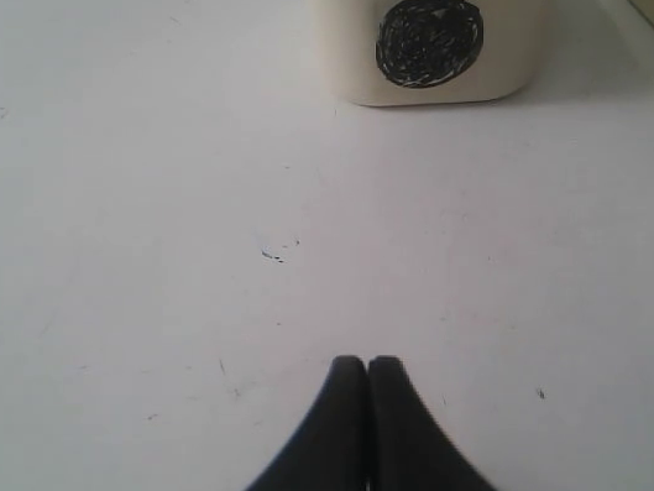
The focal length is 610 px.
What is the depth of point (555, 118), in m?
0.412
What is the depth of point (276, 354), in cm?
27.6
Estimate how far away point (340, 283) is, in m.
0.307
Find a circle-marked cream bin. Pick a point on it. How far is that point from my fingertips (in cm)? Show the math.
Where the fingertips would meet: pixel (366, 400), depth ≈ 12.0 cm
Circle-marked cream bin: pixel (446, 36), depth ≈ 38.3 cm
Ahead = object depth - fingertip depth = 38.3 - 12.0 = 26.3 cm
Right of the fingertips ≈ 5.4 cm
Down from the fingertips ≈ -15.8 cm
Straight-line distance = √(ahead² + right² + down²) = √(26.3² + 5.4² + (-15.8)²) = 31.2 cm
